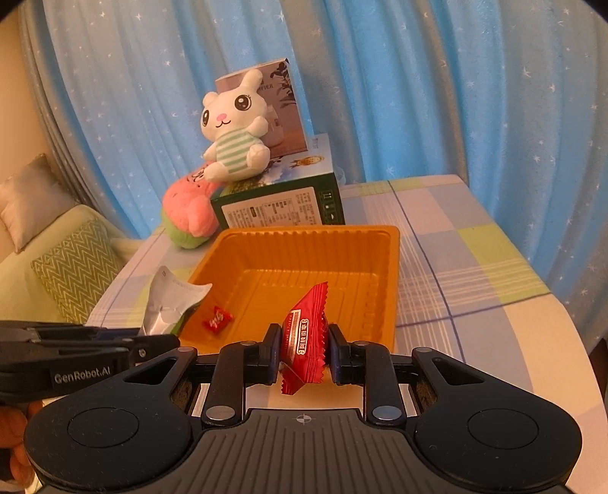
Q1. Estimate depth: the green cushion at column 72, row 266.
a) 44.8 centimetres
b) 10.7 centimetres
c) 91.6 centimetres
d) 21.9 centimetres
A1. c

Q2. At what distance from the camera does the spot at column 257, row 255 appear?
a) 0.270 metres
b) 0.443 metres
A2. b

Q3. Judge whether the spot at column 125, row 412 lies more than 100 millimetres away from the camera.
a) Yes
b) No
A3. b

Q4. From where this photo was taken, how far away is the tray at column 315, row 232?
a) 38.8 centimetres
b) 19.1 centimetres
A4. a

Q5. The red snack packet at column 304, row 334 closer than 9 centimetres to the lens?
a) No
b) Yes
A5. a

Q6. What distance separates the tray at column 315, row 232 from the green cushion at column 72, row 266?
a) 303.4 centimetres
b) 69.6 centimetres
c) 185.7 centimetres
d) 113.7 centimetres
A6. d

